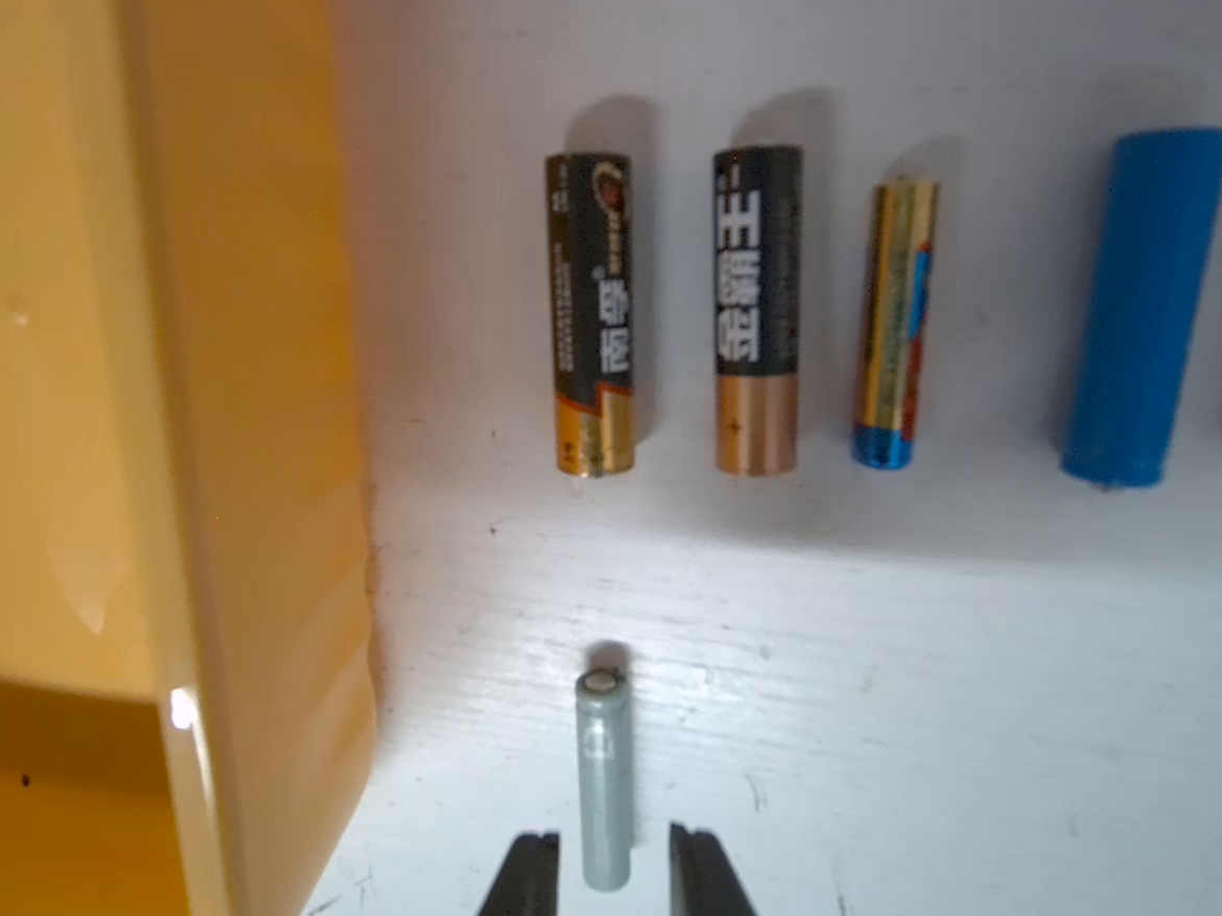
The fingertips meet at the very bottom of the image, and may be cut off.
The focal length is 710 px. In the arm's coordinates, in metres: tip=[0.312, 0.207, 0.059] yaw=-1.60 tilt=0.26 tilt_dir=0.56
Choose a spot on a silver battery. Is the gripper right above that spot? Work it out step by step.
Silver battery: at (605, 782)
Where the gripper would land: (638, 690)
Offset right in the image ~ -0.006 m
Offset up in the image ~ -0.017 m
Image right, in the arm's axes = (cos(yaw), sin(yaw)) = (cos(-1.60), sin(-1.60)) = (-0.029, -1.000)
Image up, in the arm's axes = (-sin(yaw), cos(yaw)) = (1.000, -0.029)
Move = offset right * image right + offset up * image up = -0.006 * (-0.029, -1.000) + (-0.017) * (1.000, -0.029) = (-0.017, 0.006) m
New position = tip + move = (0.312, 0.207) + (-0.017, 0.006) = (0.295, 0.213) m
Distance to move = sqrt((-0.017)**2 + 0.006**2) = 0.018 m
Lined up (within 0.02 m)? 0.018 < 0.02, so yes
